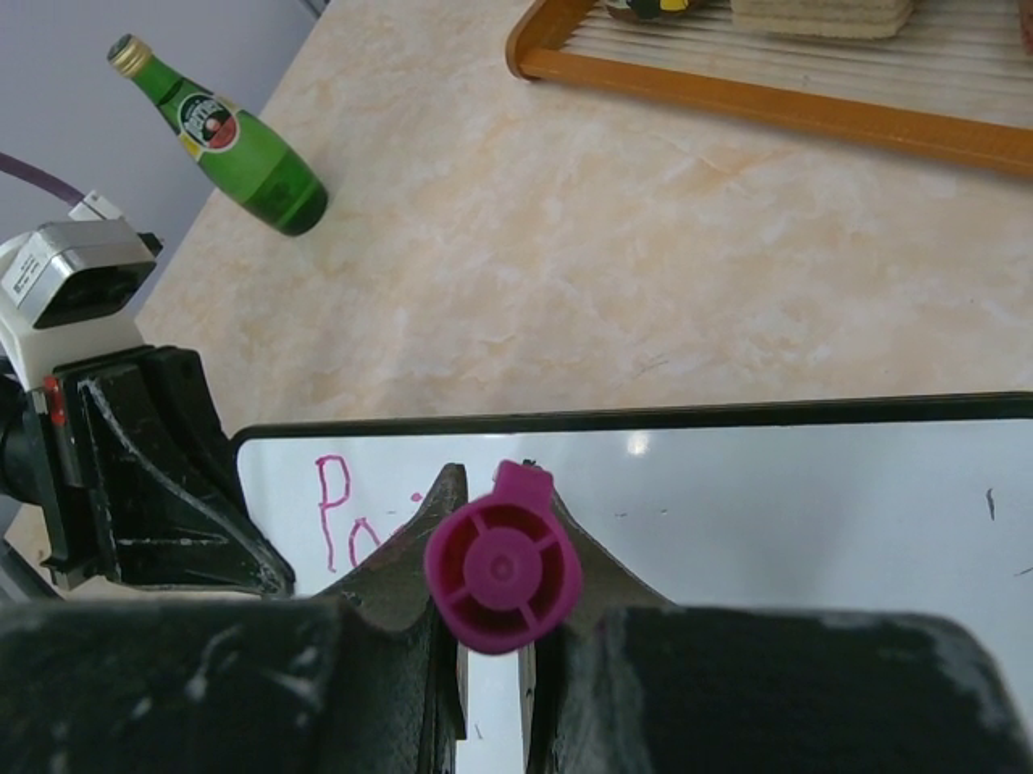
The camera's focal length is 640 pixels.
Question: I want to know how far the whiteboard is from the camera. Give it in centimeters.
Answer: Along the camera's viewing axis, the whiteboard is 15.9 centimeters out.

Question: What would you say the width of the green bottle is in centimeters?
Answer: The true width of the green bottle is 5.2 centimeters.

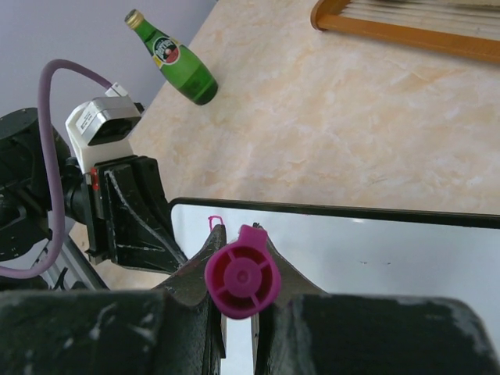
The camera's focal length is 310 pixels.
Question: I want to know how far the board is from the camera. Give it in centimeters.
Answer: Along the camera's viewing axis, the board is 18.2 centimeters out.

